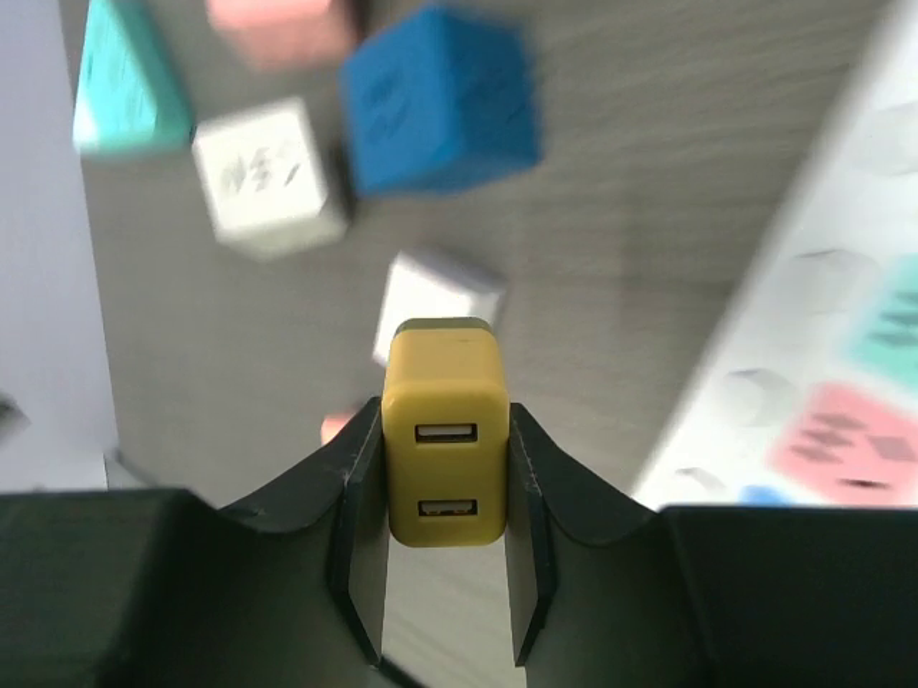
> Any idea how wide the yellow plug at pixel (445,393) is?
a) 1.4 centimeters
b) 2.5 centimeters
b
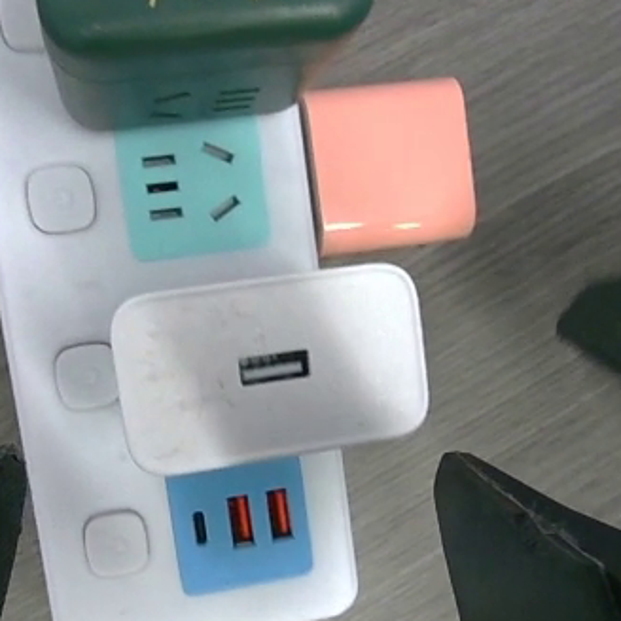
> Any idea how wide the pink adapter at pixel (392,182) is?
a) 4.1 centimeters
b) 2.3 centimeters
a
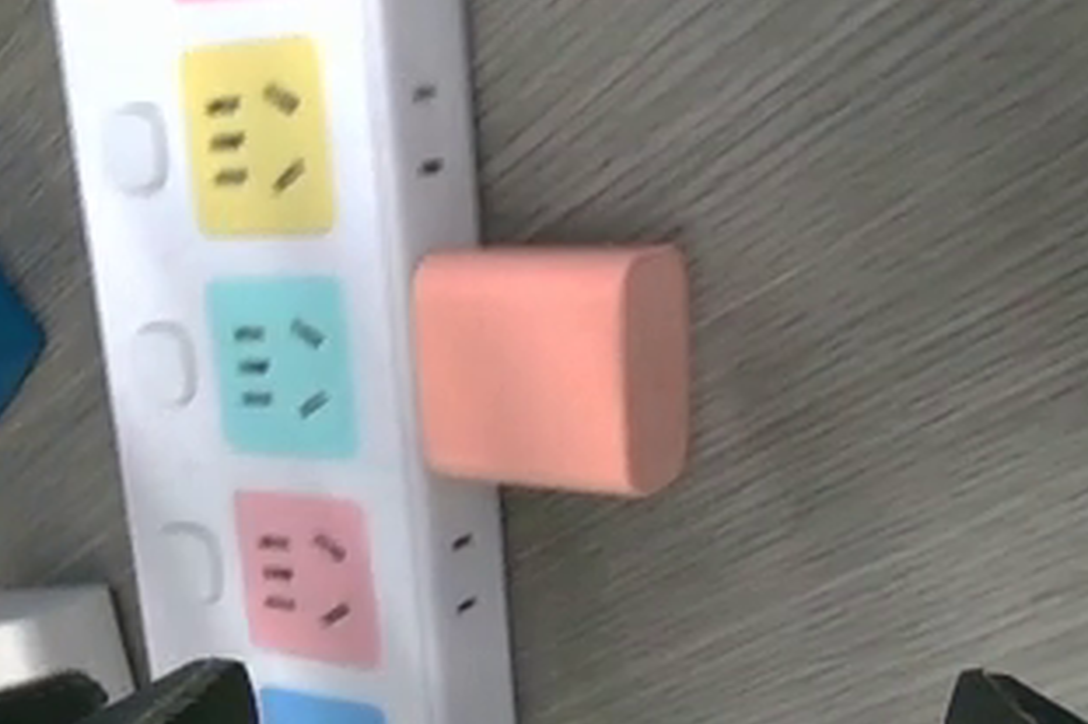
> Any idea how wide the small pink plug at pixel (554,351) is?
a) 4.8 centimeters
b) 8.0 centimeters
a
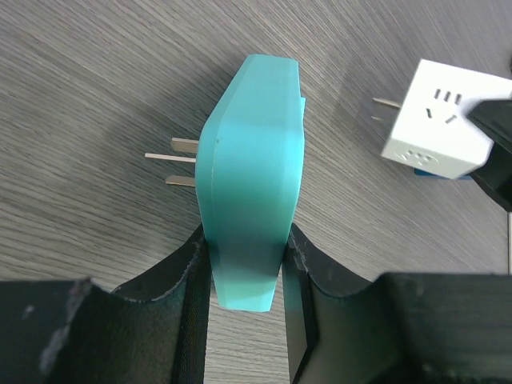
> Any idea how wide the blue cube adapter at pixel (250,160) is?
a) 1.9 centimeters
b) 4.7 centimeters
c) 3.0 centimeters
c
